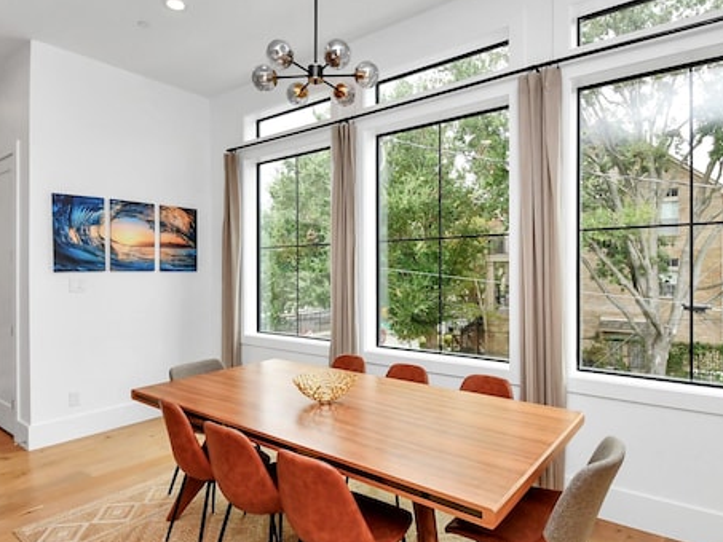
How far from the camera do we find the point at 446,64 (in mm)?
3653

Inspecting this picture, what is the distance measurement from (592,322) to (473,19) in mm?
2235

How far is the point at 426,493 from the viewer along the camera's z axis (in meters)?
1.51

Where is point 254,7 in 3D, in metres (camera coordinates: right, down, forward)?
(-0.79, -1.96, 3.45)

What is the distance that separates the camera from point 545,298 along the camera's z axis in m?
2.98

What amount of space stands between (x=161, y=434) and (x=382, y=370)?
213cm

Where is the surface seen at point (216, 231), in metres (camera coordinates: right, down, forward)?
(-1.63, -0.44, 5.31)

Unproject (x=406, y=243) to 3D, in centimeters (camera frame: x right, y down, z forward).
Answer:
(37, -24, 396)

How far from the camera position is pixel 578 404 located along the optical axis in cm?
297

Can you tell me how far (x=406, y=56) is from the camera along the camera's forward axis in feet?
12.2

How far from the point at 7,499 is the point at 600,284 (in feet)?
13.2

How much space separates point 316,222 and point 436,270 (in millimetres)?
1398

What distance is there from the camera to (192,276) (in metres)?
5.22

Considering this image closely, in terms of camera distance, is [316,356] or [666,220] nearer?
[666,220]

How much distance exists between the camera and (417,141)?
12.8 feet

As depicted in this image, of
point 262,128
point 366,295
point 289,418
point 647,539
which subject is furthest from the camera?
point 262,128

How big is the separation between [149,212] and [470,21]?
3459 mm

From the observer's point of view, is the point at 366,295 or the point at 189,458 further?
the point at 366,295

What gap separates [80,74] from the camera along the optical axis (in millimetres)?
4181

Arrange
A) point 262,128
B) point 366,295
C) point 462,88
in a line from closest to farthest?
point 462,88, point 366,295, point 262,128

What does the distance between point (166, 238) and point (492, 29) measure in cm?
364

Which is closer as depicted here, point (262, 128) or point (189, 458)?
point (189, 458)

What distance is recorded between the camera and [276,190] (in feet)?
16.5
